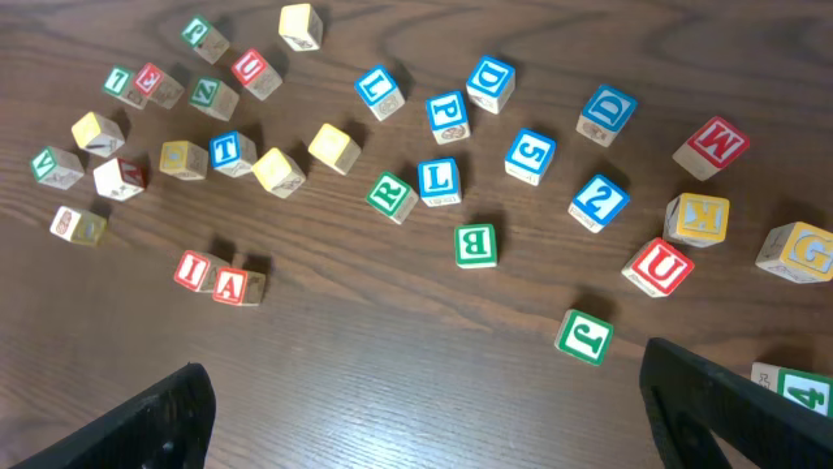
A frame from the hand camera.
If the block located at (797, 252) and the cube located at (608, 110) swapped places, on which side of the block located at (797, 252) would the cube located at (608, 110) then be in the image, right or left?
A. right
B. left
A

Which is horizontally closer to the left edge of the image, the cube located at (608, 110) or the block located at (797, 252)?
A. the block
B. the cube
B

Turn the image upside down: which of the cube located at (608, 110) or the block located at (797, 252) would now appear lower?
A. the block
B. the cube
B

